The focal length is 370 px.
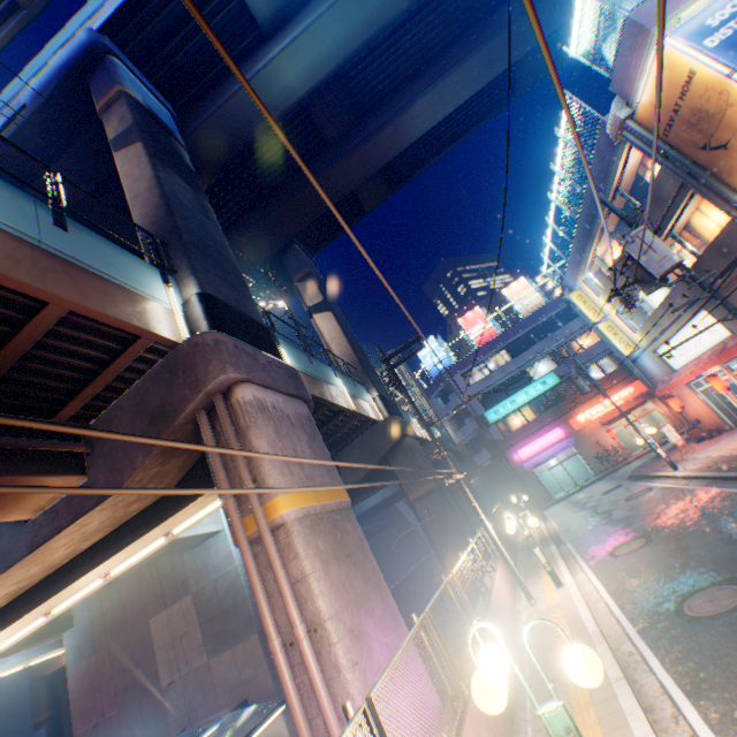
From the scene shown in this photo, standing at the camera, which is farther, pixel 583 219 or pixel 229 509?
pixel 583 219

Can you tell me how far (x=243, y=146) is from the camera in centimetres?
2016

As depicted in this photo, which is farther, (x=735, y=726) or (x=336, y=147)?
(x=336, y=147)

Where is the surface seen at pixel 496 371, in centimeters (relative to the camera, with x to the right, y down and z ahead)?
(1316, 30, 3778)

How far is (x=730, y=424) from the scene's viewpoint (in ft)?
63.8

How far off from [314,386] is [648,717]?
40.4 feet

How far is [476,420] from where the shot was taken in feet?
121

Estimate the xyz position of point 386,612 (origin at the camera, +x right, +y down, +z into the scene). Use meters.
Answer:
(0.39, 5.35, 8.09)

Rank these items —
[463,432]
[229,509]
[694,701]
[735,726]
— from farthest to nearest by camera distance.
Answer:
[463,432] → [229,509] → [694,701] → [735,726]

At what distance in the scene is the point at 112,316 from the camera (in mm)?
7195

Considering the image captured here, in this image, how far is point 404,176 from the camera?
96.6 ft

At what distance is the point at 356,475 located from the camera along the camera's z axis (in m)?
20.7

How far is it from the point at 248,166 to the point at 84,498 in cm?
2109

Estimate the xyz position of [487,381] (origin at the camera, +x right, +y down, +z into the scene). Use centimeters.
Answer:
(1224, 136, 3784)

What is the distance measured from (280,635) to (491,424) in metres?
33.2

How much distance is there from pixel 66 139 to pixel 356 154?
15.1 metres

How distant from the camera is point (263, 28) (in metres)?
17.5

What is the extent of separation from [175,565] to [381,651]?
54.6 ft

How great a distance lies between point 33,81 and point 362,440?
2274 cm

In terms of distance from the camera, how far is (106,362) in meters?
8.35

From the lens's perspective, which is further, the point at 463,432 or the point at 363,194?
the point at 463,432

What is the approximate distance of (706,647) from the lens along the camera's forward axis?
577 centimetres

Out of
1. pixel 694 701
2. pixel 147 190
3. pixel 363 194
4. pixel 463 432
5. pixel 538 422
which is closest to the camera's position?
pixel 694 701
